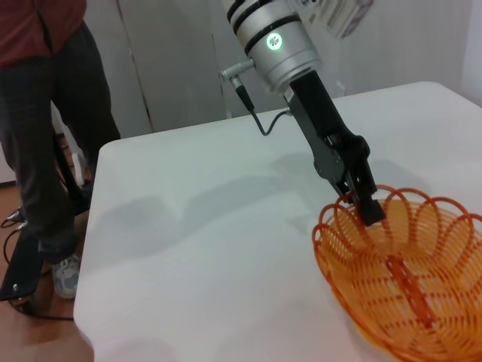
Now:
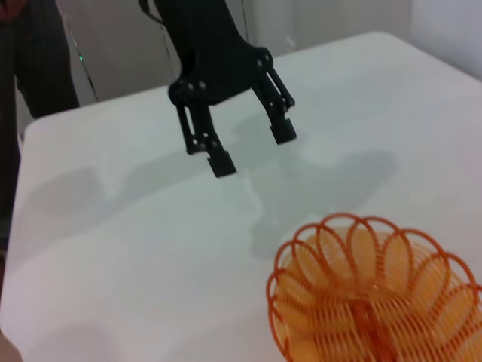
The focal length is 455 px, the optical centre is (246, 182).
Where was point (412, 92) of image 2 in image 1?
[461, 140]
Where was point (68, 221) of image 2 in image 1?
[136, 240]
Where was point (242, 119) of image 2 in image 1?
[295, 157]
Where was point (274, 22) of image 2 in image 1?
[325, 67]
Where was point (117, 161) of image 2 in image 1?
[180, 189]
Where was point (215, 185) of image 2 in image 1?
[270, 217]
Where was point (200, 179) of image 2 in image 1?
[256, 210]
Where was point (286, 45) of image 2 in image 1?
[336, 88]
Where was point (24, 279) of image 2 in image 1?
[97, 289]
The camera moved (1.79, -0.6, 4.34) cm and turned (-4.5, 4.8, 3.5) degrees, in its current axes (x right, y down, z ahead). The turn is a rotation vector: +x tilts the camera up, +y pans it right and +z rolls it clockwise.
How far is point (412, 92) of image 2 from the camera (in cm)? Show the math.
Match in image 1: (461, 140)
Lens distortion: small
Without the rotation = (461, 140) rotated by (4.5, -4.8, -3.5) degrees = (414, 94)
Parallax in x = 414 − 412 = 2 px, too small to triangulate
Depth by eye ≈ 63.0 cm
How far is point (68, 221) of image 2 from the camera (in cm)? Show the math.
Match in image 1: (136, 240)
Lens distortion: small
Without the rotation = (136, 240) rotated by (4.5, -4.8, -3.5) degrees = (98, 213)
Parallax in x = 98 − 68 = 30 px
Pixels from centre = 98 − 246 = -148 px
Depth = (focal length × move right − pixels from centre × move ahead) ÷ parallax = (455 × 1.79 − (-148) × 4.34) ÷ 30 = (814.45 − (-642.32)) ÷ 30 = 1456.77 ÷ 30 = 48.6 cm
